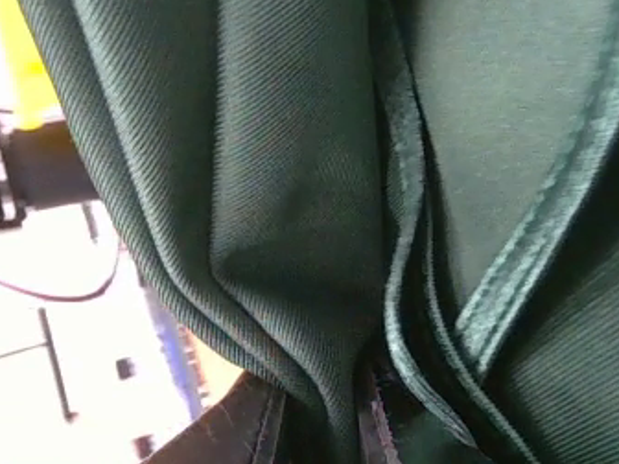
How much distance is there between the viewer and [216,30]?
102 mm

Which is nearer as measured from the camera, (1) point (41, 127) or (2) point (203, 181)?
(2) point (203, 181)

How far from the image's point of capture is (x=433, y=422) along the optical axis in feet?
0.31

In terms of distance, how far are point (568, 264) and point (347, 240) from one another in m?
0.03

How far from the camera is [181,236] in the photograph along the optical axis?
10.2cm

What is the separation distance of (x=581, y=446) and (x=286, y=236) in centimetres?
4.8

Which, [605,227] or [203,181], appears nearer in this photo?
[605,227]

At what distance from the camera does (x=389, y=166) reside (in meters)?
0.12

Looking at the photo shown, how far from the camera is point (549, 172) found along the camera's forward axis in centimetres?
8.5

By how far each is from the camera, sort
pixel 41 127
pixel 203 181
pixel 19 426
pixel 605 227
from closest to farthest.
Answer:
pixel 605 227
pixel 203 181
pixel 41 127
pixel 19 426

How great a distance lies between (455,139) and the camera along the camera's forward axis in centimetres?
10.5

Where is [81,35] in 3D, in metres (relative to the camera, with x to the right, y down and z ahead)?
(-0.030, -0.026, 0.096)

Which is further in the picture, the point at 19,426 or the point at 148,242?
the point at 19,426

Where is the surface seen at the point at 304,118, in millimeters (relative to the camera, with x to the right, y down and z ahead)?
(-1, -16, 103)

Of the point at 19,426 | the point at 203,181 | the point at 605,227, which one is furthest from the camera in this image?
the point at 19,426

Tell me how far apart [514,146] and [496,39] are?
0.57 inches

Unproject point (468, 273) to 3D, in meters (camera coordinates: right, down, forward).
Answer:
(0.023, 0.006, 0.104)

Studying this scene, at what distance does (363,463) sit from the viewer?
106 millimetres

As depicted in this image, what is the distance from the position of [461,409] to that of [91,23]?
73 mm

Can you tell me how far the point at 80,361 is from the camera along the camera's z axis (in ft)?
8.03

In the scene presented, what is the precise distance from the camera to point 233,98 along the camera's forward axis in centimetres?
10.1

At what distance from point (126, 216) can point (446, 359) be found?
0.05m

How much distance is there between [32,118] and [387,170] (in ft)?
1.42
